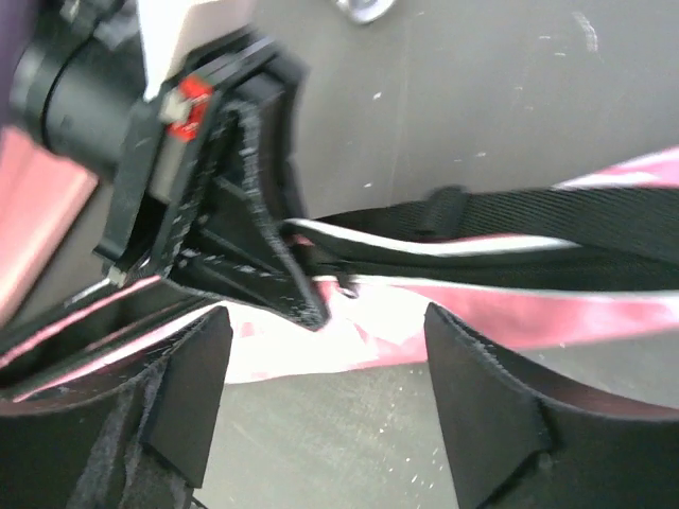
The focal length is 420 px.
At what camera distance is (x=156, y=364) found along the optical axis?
0.09 meters

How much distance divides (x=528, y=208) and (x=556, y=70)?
270 mm

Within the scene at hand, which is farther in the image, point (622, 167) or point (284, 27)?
point (284, 27)

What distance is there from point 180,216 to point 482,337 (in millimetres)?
116

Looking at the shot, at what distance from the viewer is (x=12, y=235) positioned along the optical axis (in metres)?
0.47

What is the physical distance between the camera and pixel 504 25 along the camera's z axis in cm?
36.5

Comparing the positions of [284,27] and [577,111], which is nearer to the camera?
[577,111]

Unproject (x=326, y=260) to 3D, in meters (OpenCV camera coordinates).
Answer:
(-0.006, 0.001, 0.185)

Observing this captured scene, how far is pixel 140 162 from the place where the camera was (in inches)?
5.48

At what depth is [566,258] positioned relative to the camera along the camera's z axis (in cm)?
14.0

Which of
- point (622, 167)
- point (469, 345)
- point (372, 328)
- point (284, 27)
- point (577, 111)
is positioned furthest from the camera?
point (284, 27)

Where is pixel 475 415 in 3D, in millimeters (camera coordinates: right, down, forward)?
(33, 38, 99)

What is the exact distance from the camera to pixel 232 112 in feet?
0.43

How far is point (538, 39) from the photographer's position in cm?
35.3

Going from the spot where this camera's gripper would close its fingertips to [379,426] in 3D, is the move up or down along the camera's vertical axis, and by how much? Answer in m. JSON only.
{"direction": "down", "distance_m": 0.114}

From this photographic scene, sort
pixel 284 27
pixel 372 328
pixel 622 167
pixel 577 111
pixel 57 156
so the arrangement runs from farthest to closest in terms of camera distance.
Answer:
pixel 284 27, pixel 577 111, pixel 622 167, pixel 372 328, pixel 57 156

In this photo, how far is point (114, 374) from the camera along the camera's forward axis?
0.09 metres

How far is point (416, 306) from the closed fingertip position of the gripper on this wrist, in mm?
55

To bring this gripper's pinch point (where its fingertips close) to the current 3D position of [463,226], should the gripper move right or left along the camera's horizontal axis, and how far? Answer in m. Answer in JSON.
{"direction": "right", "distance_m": 0.049}

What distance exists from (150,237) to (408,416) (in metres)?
0.24

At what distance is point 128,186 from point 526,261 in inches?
5.61

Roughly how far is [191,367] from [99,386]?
0.03 meters

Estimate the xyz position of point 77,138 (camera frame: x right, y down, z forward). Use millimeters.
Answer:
(-94, -43, 148)

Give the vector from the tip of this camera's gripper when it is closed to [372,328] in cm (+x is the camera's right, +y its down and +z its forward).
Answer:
(2.0, 1.4, 5.4)

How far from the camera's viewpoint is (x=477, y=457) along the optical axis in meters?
0.10

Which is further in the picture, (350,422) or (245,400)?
(245,400)

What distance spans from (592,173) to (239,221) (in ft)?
0.93
